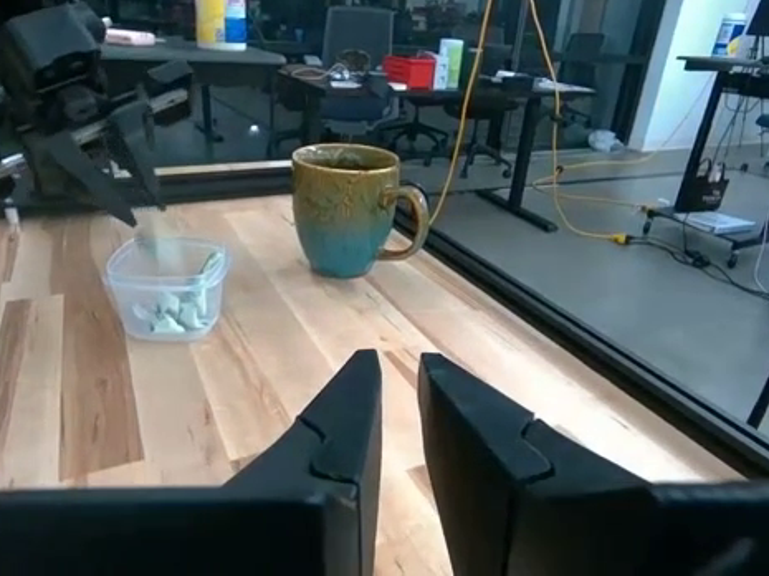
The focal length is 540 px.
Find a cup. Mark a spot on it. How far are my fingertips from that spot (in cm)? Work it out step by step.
Where the fingertips would meet: pixel (406, 370), depth ~ 10.9 cm
Cup: pixel (351, 189), depth ~ 46.8 cm
Ahead = object depth - fingertip depth = 46.8 - 10.9 = 35.9 cm
Right of the fingertips ~ -1.3 cm
Down from the fingertips ~ -9.6 cm
Total distance = sqrt(ahead**2 + right**2 + down**2) = sqrt(35.9**2 + (-1.3)**2 + (-9.6)**2) = 37.2 cm
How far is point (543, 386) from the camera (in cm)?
39.7
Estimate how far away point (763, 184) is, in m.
3.757
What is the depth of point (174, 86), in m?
0.416
